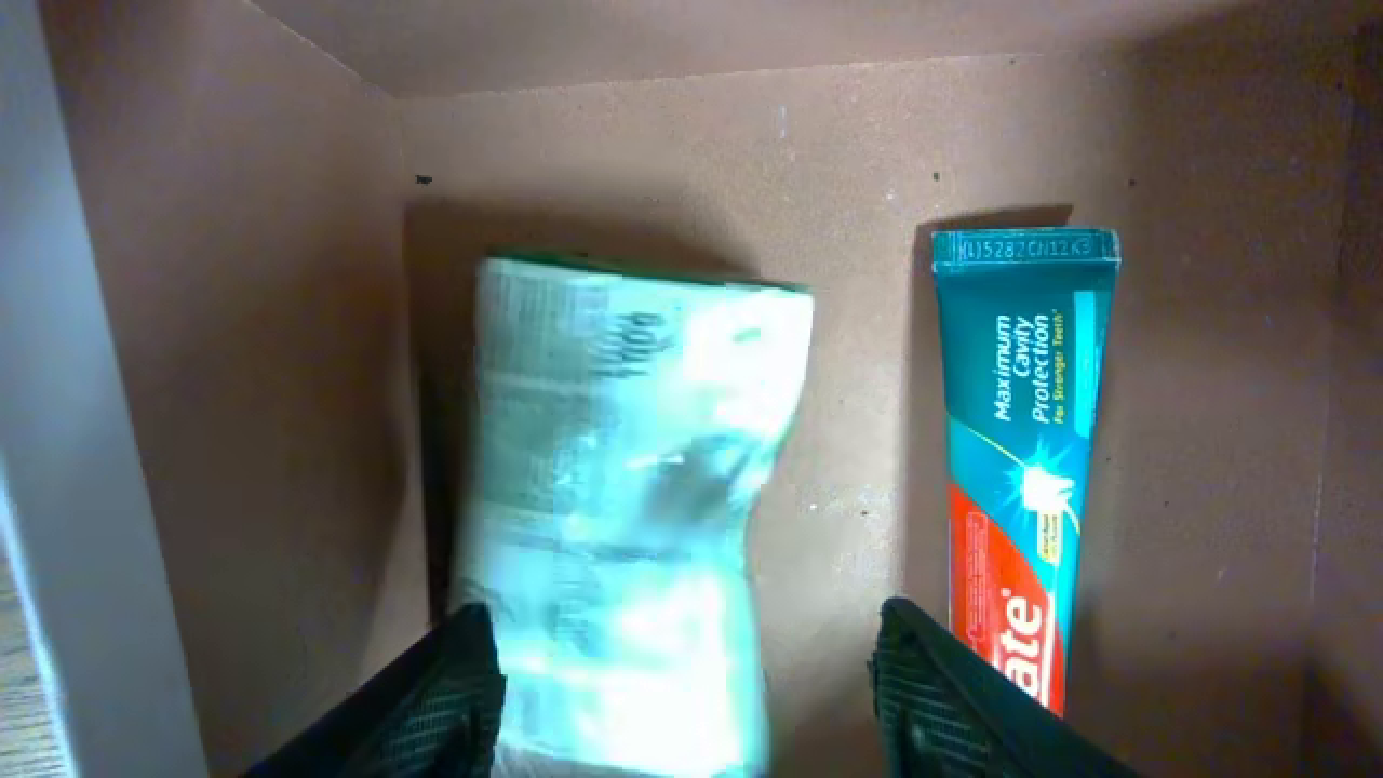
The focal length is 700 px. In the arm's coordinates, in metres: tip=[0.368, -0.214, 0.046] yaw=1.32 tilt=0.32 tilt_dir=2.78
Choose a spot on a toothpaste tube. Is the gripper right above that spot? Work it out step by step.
Toothpaste tube: pixel (1025, 279)
Where the gripper would land: (682, 576)
Error right in the image ≈ 0.066 m
Error up in the image ≈ 0.050 m
Image right, in the arm's axes = (cos(yaw), sin(yaw)) = (cos(1.32), sin(1.32)) = (0.248, 0.969)
Image up, in the arm's axes = (-sin(yaw), cos(yaw)) = (-0.969, 0.248)
Move = error right × image right + error up × image up = 0.066 × (0.248, 0.969) + 0.050 × (-0.969, 0.248) = (-0.032, 0.076) m
Target = tip + move = (0.368, -0.214) + (-0.032, 0.076) = (0.336, -0.138) m
Length of the move = √((-0.032)² + 0.076²) = 0.082 m
Lined up (within 0.02 m)? 0.082 ≥ 0.02, so no
